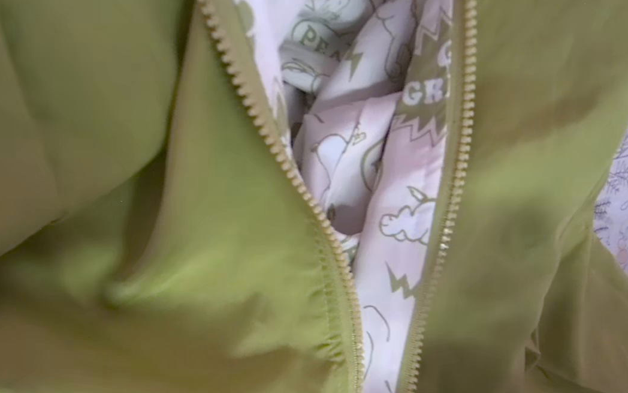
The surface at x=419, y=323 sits 0.198 m from the camera.
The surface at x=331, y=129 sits 0.202 m from the camera.
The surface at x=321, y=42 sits 0.237 m from the camera.
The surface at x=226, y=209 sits 0.156 m from the camera.
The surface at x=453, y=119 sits 0.201 m from the camera.
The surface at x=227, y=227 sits 0.159 m from the camera.
